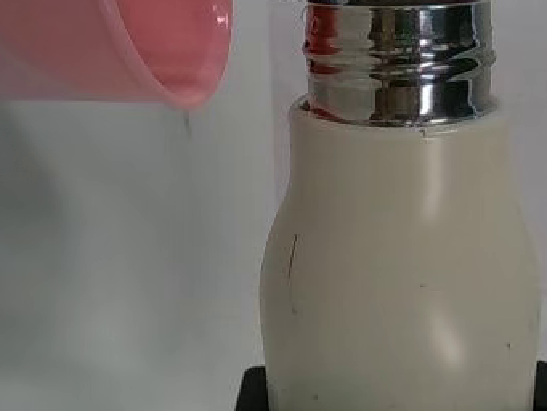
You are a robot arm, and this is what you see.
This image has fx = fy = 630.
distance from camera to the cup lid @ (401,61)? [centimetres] Maybe 12.1 centimetres.
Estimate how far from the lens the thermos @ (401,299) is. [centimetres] Its depth is about 13.0 centimetres.
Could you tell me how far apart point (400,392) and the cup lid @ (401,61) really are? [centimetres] Close to 7.0 centimetres.
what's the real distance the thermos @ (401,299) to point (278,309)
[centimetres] Around 3.1 centimetres.
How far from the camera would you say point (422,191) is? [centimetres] The depth is 12.6 centimetres.
